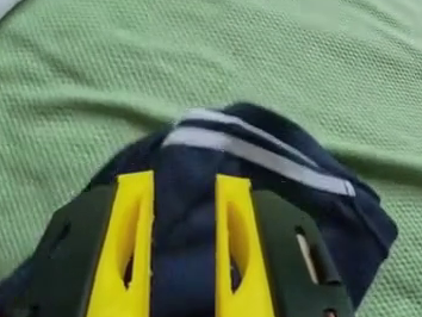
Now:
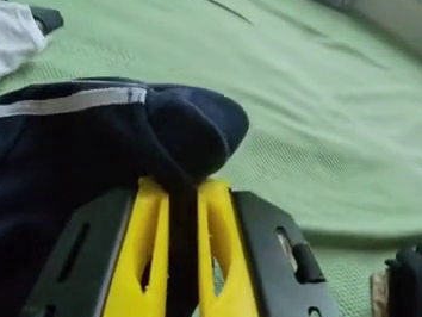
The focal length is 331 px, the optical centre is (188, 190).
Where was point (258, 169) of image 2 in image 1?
[354, 86]
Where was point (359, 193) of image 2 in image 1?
out of view
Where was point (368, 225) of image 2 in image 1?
out of view
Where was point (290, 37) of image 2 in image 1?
out of view
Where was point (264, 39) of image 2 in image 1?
out of view
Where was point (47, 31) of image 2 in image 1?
out of view
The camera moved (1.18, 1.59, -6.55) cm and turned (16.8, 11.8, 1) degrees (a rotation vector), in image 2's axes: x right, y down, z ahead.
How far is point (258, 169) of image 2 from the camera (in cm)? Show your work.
Same point in image 1: (354, 86)
Lens distortion: too large to triangulate
Estimated depth ~ 46.1 cm
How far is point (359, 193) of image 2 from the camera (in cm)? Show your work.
Same point in image 1: out of view, so can't triangulate
Estimated depth ~ 48.9 cm
